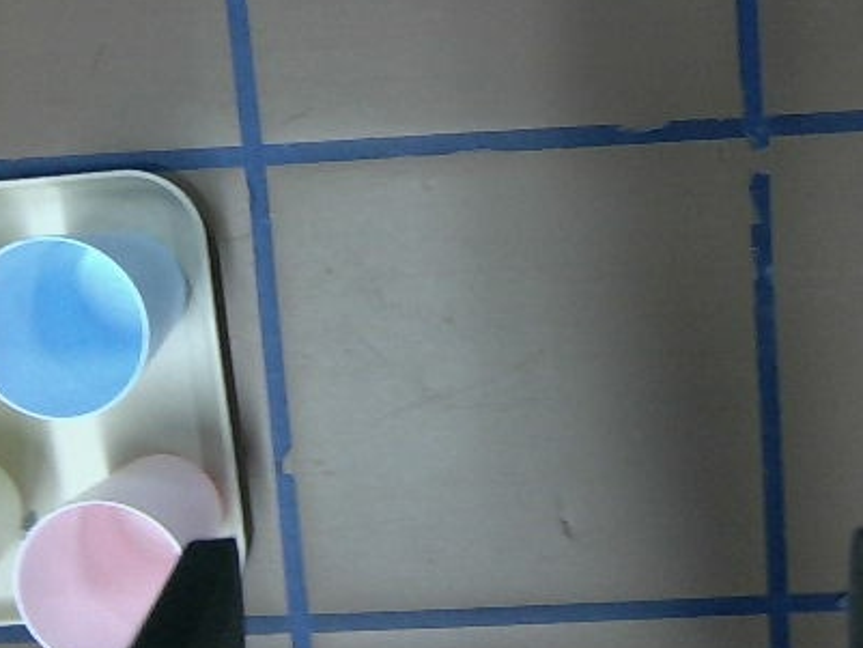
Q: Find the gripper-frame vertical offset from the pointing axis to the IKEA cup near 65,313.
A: 3.1 centimetres down
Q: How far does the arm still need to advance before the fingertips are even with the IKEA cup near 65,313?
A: 30.4 centimetres
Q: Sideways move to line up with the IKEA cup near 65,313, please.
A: 20.1 centimetres to the left
